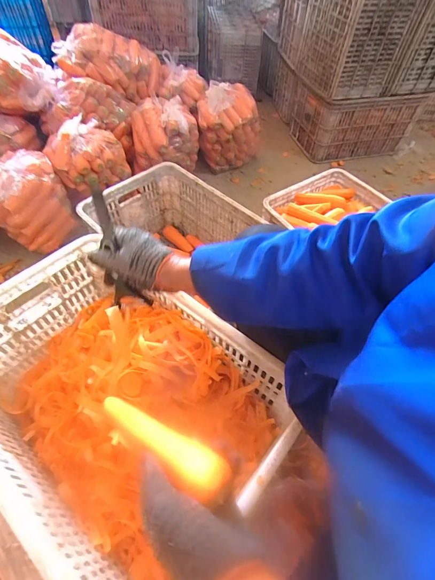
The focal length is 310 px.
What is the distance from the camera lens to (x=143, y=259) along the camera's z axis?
423mm

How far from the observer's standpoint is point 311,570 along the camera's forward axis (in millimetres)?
305

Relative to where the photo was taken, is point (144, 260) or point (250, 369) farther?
point (250, 369)

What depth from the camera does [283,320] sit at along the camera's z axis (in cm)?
39.6

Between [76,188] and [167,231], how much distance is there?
348 millimetres

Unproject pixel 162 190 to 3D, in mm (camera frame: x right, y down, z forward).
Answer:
(-187, -339, 1041)

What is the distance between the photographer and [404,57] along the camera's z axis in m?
1.24

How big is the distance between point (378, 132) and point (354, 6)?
0.59 m

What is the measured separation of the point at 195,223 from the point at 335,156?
3.051 ft

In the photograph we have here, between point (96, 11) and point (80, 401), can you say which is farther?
point (96, 11)

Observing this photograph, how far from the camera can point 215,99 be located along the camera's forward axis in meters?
1.23

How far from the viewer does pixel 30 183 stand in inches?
36.31

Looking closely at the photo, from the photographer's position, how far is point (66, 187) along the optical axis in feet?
3.50

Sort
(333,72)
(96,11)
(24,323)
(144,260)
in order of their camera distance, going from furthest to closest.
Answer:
(96,11), (333,72), (24,323), (144,260)

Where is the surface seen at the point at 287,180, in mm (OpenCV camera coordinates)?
(335, -524, 1459)

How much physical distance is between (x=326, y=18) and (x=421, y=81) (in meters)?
0.50

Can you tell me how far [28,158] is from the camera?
38.18 inches

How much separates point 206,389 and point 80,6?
2530 millimetres

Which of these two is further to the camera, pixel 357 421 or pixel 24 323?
pixel 24 323

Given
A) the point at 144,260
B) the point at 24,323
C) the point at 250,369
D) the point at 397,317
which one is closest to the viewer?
the point at 397,317

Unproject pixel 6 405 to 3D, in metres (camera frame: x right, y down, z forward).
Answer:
(-0.506, 0.277, 0.733)

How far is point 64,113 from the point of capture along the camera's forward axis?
1.17 meters

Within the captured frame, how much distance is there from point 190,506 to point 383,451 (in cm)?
16.3
